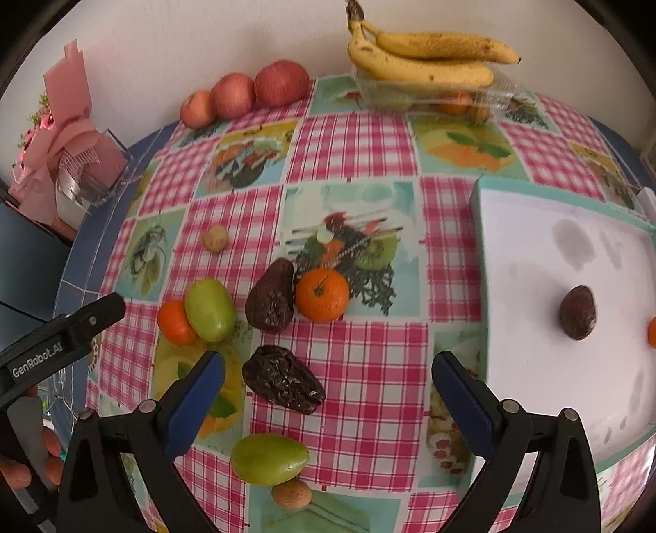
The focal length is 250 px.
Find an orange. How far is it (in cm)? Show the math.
Position in the image: (322, 289)
Endpoints: (295, 295), (349, 295)
Apparent size = 349 - 295 = 54 px
Actual size ≈ 3.5 cm
Depth = focal length × actual size / apparent size = 250 × 3.5 / 54 = 16.2 cm
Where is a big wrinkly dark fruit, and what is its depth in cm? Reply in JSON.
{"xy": [274, 374], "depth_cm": 14.2}
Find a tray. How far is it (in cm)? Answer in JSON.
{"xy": [529, 258], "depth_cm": 15.0}
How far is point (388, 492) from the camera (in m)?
0.12
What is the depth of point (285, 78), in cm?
24.8
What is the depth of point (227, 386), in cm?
17.6
